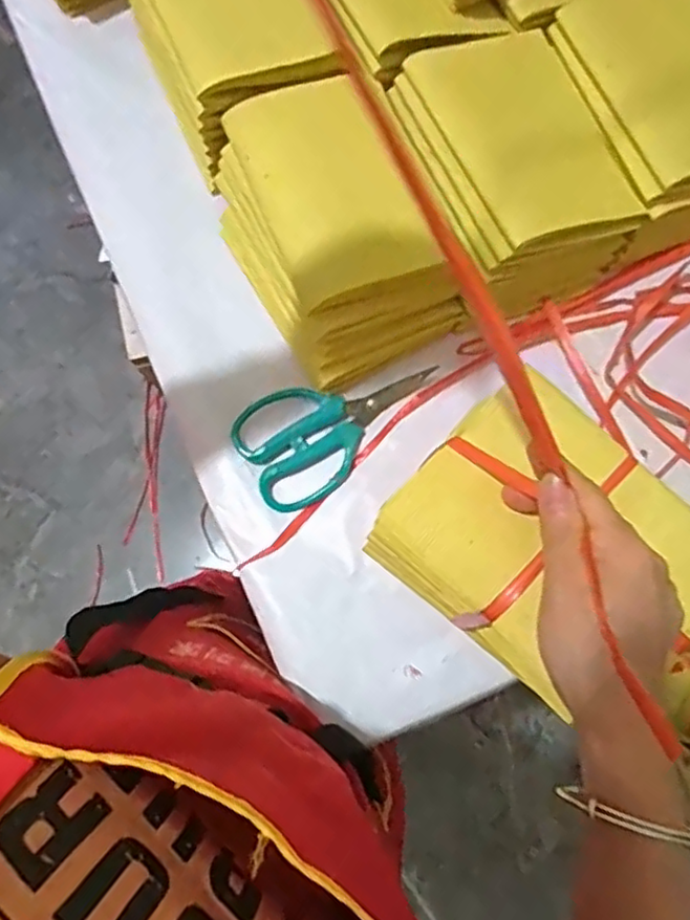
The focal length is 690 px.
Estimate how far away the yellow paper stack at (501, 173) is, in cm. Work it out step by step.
Edges: (453, 46), (586, 288)
Real size across the line of sight: about 19.5 cm
Size in pixels = sqrt((586 - 453)^2 + (288 - 46)^2) = 276 px
Distance = focal length * real size / size in pixels = 690 * 19.5 / 276 = 48.8 cm
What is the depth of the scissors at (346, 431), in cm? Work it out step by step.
Edges: (248, 463), (437, 367)
Real size across the line of sight: about 15.4 cm
Size in pixels = sqrt((437 - 248)^2 + (463 - 367)^2) = 212 px
Distance = focal length * real size / size in pixels = 690 * 15.4 / 212 = 50.1 cm
